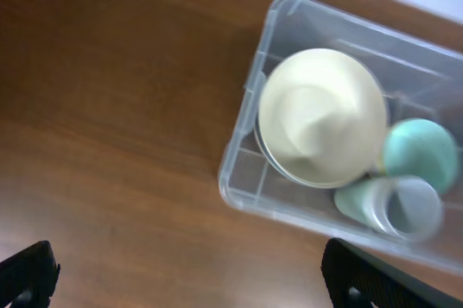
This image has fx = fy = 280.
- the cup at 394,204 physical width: 73 millimeters
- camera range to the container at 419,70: 404 millimeters
